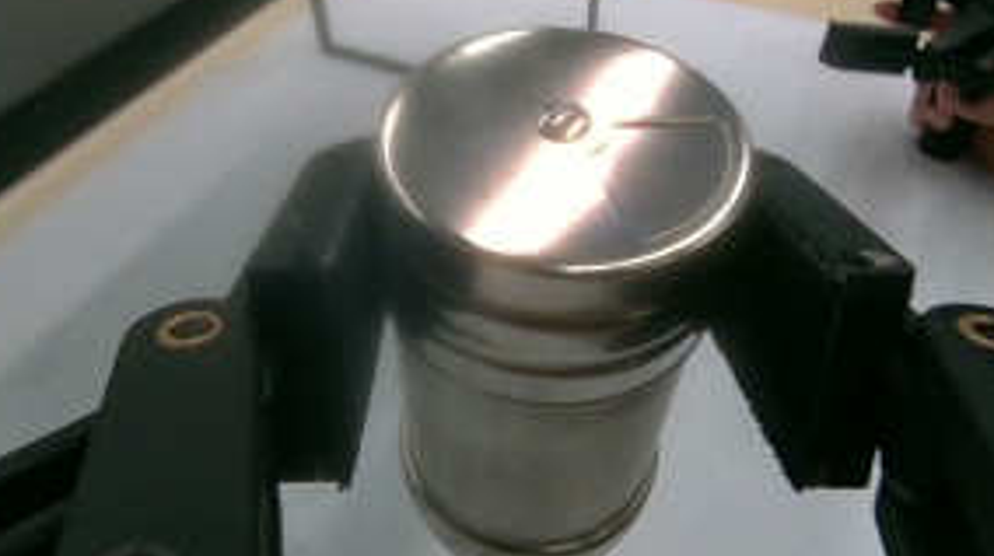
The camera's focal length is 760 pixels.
How wide is the shiny metal can at pixel <565, 152>, for grasping purposes? 3.4 centimeters
How long is the shiny metal can at pixel <565, 152> in actual size? 7.4 centimeters
